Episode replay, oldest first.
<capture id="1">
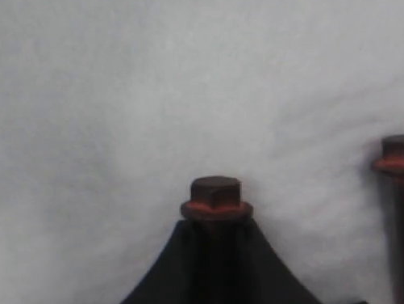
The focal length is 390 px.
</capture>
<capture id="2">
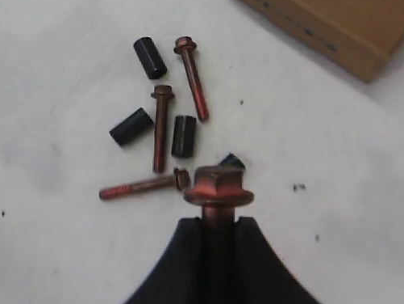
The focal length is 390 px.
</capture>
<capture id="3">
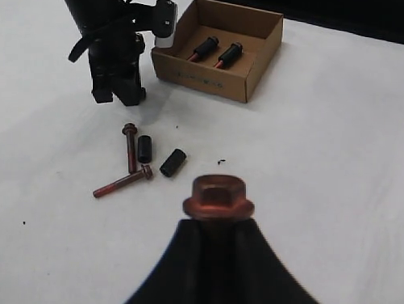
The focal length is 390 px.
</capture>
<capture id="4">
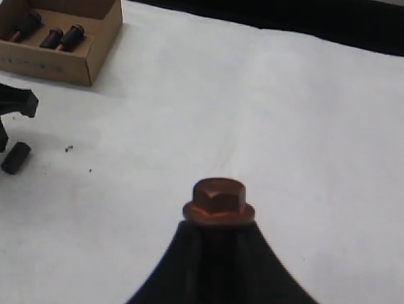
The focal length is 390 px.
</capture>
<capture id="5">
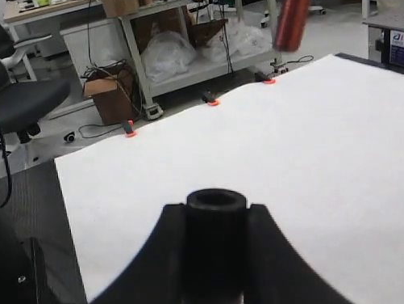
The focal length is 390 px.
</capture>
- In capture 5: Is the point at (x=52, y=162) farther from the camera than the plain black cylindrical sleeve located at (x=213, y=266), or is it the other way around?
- The point at (x=52, y=162).
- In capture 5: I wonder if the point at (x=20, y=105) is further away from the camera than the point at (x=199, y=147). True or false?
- True.
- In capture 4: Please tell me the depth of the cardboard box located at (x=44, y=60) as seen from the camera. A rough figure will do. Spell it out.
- Fifty-one centimetres.
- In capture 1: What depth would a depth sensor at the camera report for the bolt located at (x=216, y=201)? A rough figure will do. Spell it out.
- Ten centimetres.
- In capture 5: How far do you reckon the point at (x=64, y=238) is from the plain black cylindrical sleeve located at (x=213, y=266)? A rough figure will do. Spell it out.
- Forty-two centimetres.
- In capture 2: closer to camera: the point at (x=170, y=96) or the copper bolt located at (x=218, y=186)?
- The copper bolt located at (x=218, y=186).
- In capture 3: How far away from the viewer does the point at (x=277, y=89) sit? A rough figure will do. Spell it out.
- Fifty-five centimetres.
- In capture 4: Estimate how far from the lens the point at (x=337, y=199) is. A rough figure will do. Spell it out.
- Forty-six centimetres.
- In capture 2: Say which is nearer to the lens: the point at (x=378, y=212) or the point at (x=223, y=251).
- The point at (x=223, y=251).
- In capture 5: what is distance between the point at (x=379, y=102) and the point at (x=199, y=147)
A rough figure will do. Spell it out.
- Twenty-nine centimetres.
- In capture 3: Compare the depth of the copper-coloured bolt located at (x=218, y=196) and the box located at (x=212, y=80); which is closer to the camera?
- The copper-coloured bolt.
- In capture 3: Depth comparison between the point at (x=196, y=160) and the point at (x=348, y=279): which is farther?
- The point at (x=196, y=160).
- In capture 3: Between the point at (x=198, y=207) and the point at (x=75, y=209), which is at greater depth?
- The point at (x=75, y=209).
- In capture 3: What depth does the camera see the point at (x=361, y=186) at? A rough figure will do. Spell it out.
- Forty-five centimetres.
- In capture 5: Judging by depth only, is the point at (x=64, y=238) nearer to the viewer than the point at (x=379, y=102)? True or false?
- True.
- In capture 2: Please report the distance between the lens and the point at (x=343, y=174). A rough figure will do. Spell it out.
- Thirty-one centimetres.
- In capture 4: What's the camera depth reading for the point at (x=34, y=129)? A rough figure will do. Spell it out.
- Forty-nine centimetres.
